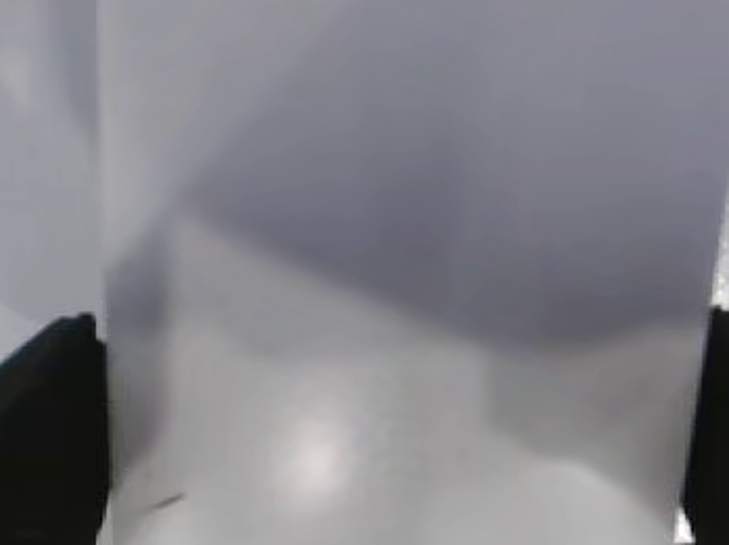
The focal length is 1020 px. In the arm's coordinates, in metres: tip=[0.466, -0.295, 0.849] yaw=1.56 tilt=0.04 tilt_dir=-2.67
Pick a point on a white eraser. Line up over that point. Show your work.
White eraser: pixel (418, 222)
Going straight down, the gripper lands at: (391, 377)
Gap right in the picture ≈ 0.003 m
Gap up in the picture ≈ 0.026 m
Picture right, in the arm's axes = (cos(yaw), sin(yaw)) = (cos(1.56), sin(1.56)) = (0.011, 1.000)
Picture up, in the arm's axes = (-sin(yaw), cos(yaw)) = (-1.000, 0.011)
Move = gap right × picture right + gap up × picture up = 0.003 × (0.011, 1.000) + 0.026 × (-1.000, 0.011) = (-0.026, 0.003) m
Goal = tip + move = (0.466, -0.295) + (-0.026, 0.003) = (0.440, -0.292) m
Distance to move = √((-0.026)² + 0.003²) = 0.026 m
Lined up already (within 0.02 m)? 0.026 ≥ 0.02, so no
